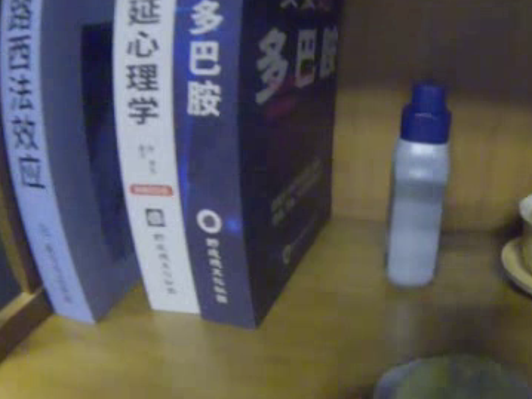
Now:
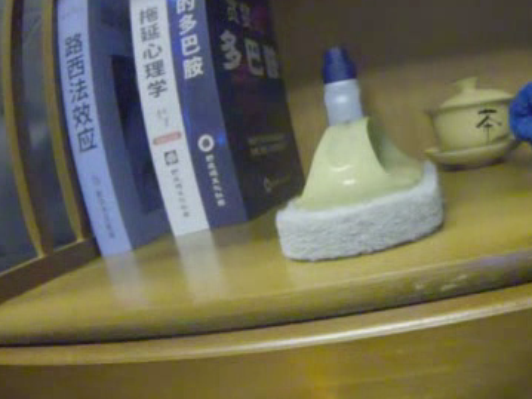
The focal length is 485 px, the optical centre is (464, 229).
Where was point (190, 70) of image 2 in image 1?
[198, 102]
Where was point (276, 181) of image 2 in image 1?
[299, 245]
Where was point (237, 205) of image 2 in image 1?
[244, 304]
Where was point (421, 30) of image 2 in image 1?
out of view
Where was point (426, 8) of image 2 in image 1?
out of view
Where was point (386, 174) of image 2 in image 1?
out of view
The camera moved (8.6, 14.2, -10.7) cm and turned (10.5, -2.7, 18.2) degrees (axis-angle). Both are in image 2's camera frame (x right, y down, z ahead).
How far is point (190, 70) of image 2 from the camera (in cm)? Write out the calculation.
In image 1: (198, 102)
Lens distortion: too large to triangulate
Depth ~ 29.6 cm
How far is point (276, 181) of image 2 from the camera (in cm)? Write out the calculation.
In image 1: (299, 245)
Lens distortion: too large to triangulate
Depth ~ 40.2 cm
